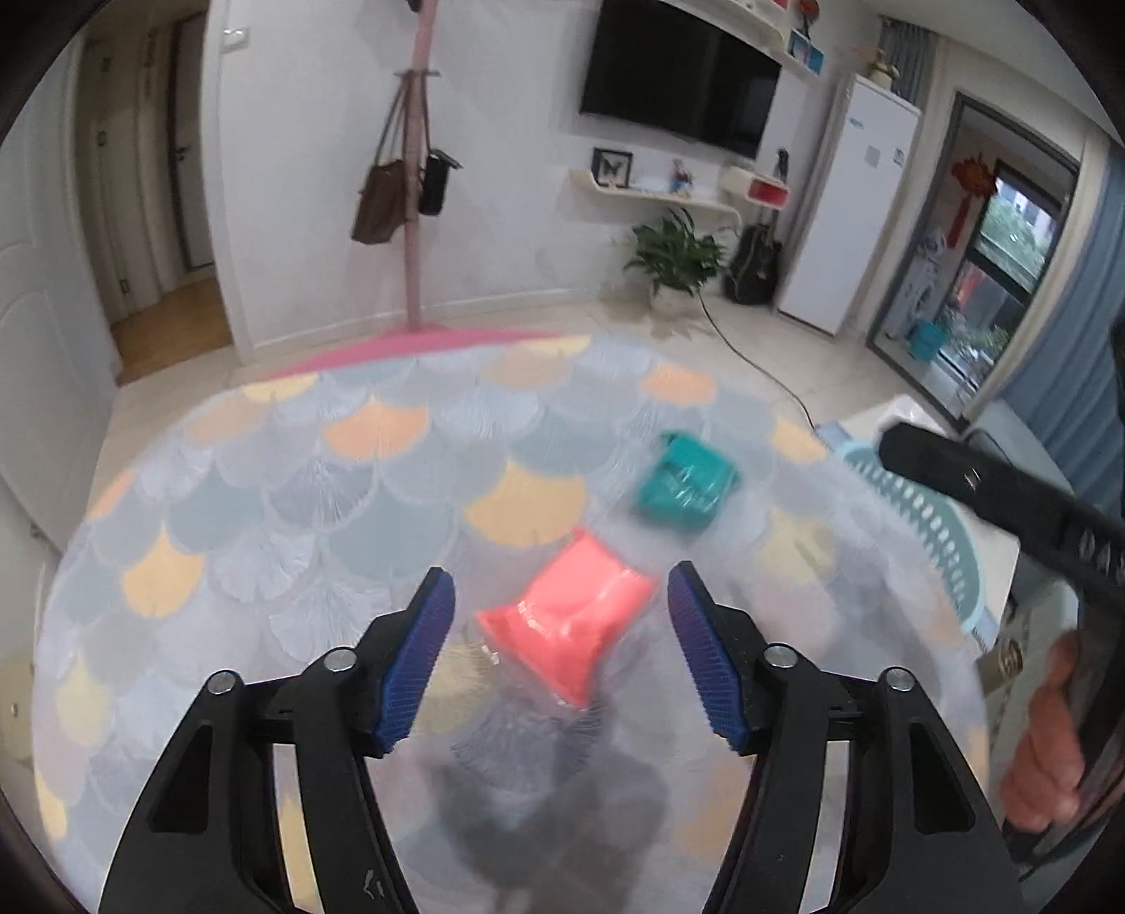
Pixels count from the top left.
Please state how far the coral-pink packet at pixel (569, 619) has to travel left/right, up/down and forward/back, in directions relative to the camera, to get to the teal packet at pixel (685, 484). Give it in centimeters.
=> right by 5.5 centimeters, then up by 4.7 centimeters, then forward by 4.5 centimeters
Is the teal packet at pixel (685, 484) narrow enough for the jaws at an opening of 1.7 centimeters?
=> nope
